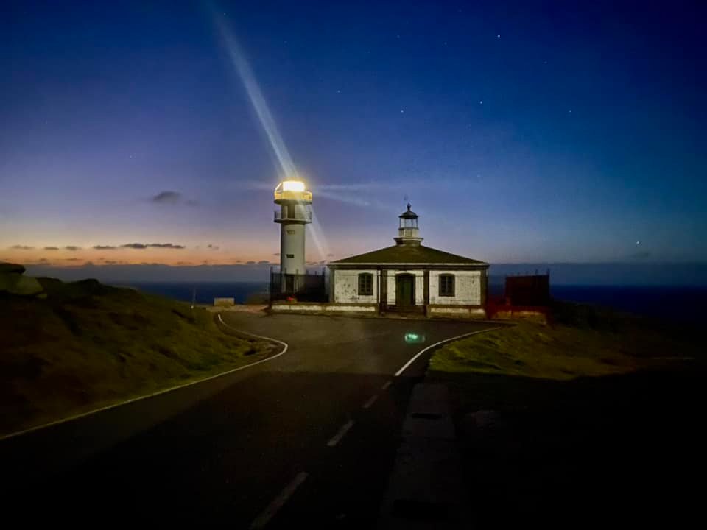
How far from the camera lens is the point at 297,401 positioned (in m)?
10.7

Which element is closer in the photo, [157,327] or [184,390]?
[184,390]

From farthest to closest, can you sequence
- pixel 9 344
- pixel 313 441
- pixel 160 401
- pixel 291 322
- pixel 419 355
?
1. pixel 291 322
2. pixel 419 355
3. pixel 9 344
4. pixel 160 401
5. pixel 313 441

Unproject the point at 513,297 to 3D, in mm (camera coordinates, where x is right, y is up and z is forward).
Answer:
(12640, -2528, 39281)

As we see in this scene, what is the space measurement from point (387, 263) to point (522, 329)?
11094 mm

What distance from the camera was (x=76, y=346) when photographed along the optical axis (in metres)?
15.5

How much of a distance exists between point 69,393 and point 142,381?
2.54 metres

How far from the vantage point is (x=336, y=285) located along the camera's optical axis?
117 feet

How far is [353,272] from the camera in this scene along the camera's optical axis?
35438 mm

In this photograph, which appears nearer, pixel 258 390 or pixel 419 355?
pixel 258 390

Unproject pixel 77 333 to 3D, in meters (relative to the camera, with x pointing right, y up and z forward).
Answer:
(-9.51, -2.37, 17.16)

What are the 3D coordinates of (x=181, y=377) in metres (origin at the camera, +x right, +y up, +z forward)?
(-5.18, -3.38, 14.98)

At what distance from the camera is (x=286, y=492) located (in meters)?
5.96

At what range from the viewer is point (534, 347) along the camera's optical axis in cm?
2350

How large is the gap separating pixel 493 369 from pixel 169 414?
33.4 ft

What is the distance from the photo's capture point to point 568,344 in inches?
1033

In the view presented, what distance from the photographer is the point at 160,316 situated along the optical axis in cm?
2234

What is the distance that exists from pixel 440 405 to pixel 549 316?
23377 millimetres

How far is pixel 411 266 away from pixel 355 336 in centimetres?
1262

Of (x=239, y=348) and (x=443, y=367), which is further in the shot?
(x=239, y=348)

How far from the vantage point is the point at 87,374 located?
13.7 meters

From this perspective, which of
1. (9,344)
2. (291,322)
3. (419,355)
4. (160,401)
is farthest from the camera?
(291,322)

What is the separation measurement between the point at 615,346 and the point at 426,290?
11.9 m
